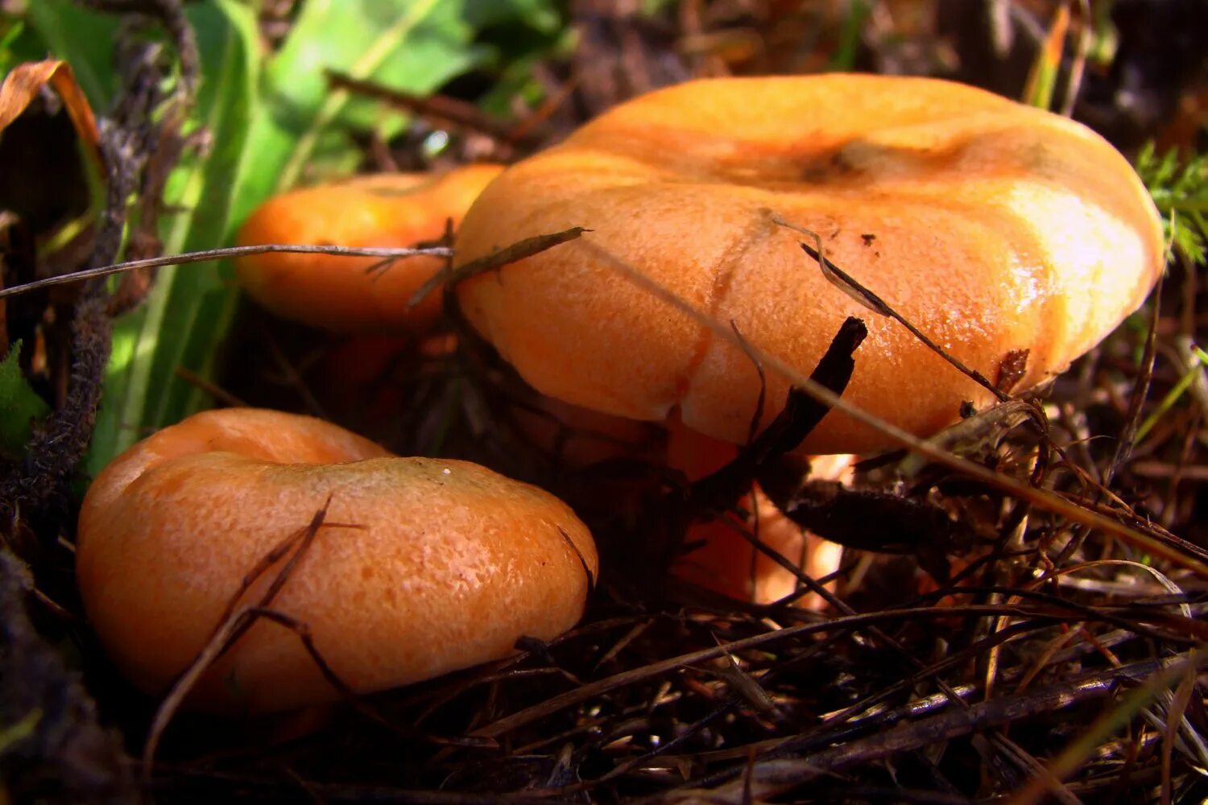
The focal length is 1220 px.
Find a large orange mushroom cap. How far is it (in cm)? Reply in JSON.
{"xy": [876, 215], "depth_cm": 13.7}
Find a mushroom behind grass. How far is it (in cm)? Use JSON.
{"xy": [348, 580], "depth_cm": 11.5}
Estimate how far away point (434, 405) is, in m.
0.183
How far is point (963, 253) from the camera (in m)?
0.131
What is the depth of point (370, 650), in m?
0.114
